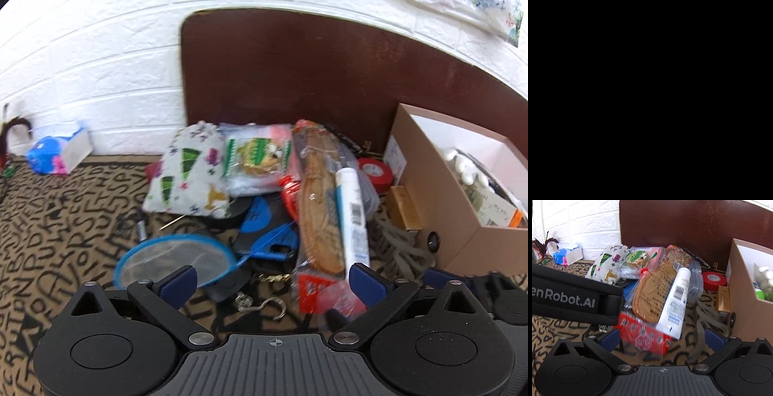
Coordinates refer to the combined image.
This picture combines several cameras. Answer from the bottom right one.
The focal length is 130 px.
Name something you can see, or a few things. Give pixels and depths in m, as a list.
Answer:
- red tape roll (713,280): 0.306 m
- tissue pack (568,255): 0.470 m
- printed fabric pouch (606,266): 0.292 m
- small gold box (724,298): 0.233 m
- white tube (675,301): 0.222 m
- cardboard box (753,310): 0.109 m

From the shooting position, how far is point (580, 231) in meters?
0.478

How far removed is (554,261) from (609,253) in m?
0.440

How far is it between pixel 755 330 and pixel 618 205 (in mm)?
499

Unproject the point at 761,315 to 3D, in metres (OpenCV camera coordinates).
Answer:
(0.117, 0.019, 0.106)

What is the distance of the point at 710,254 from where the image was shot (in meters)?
0.341

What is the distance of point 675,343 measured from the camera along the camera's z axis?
0.197 metres

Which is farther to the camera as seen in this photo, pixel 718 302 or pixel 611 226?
pixel 611 226

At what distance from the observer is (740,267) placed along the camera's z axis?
0.176 m

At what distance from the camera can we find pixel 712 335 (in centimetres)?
10.4

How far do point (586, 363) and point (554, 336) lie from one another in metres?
0.231

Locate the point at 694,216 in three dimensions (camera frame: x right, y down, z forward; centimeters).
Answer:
(10.9, -22.3, 29.7)

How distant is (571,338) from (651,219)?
0.373 meters

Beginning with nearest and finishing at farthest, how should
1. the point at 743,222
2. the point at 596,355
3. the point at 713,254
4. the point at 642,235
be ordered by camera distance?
the point at 596,355
the point at 743,222
the point at 713,254
the point at 642,235

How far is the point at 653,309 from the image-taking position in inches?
8.28

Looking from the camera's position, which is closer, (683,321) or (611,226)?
(683,321)

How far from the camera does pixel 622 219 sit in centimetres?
38.0

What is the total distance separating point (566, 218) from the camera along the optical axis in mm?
458
